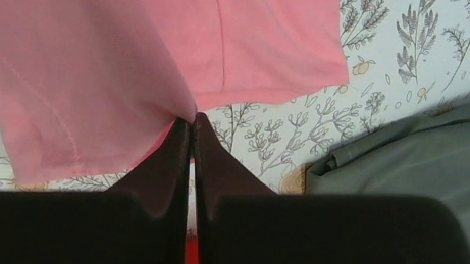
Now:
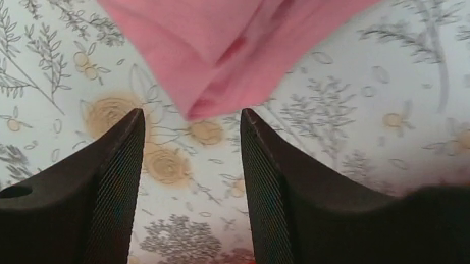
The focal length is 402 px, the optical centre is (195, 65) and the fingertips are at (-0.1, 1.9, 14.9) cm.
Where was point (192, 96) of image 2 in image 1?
[30, 162]
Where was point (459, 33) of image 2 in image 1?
[247, 133]
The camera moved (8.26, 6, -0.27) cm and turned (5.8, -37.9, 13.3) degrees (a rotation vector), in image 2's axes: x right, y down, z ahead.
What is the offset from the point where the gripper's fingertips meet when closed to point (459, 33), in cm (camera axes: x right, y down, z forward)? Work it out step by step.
Same point in image 1: (247, 133)
Lens distortion: small
Corrected for the turn = (247, 133) rotated by (-5.8, 37.9, -13.3) degrees = (637, 155)
Shift in x = 637 - 459 = 178 px
Pixels from centre = 637 - 195 = 442 px
Depth = (focal length * move right - pixels from centre * move ahead) / shift = (402 * 8.26 - 442 * (-0.27)) / 178 = (3320.52 - (-119.34)) / 178 = 3439.86 / 178 = 19.3 cm
Right of the camera ~ 12.9 cm
Down from the camera ~ -1.6 cm
From the fingertips = (right, down, depth) - fingertips = (12.9, -1.6, 19.3) - (-0.1, 1.9, 14.9) = (13.0, -3.5, 4.4) cm
Between the fingers? no
